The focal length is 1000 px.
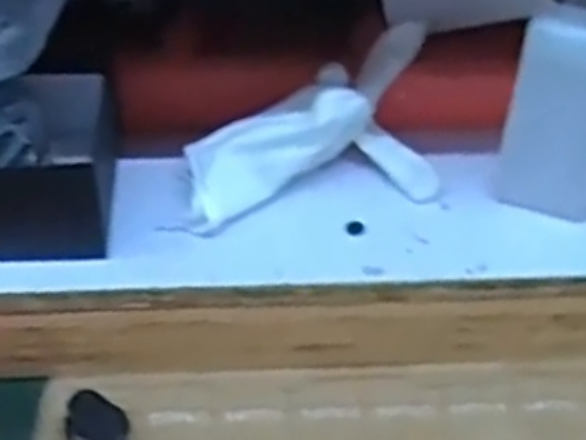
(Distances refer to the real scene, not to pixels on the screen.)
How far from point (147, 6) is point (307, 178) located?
0.141 m

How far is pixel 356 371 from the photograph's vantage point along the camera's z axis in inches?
19.97

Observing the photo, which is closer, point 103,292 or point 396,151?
point 103,292

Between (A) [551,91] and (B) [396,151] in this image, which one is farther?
(B) [396,151]

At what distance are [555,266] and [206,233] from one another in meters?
0.176

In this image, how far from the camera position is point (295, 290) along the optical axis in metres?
0.487

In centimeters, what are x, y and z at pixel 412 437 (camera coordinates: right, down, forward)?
(5.7, 10.4, 47.6)

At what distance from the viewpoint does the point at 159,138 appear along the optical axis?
0.558 m

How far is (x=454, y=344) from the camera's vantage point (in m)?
0.514

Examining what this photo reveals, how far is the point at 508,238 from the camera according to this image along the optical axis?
51.1 centimetres

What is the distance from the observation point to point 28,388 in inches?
19.85

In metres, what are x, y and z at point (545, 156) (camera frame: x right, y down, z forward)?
(0.129, -0.033, 0.509)

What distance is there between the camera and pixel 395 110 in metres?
0.567

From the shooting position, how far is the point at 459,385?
499 millimetres

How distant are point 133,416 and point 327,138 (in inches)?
6.64

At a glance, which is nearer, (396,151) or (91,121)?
(91,121)

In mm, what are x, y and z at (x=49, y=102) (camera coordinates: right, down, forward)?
(-122, -59, 503)

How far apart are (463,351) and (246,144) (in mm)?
155

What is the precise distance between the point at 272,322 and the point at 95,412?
0.314 ft

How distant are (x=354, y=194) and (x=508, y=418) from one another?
0.458 feet

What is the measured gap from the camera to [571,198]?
1.706 ft
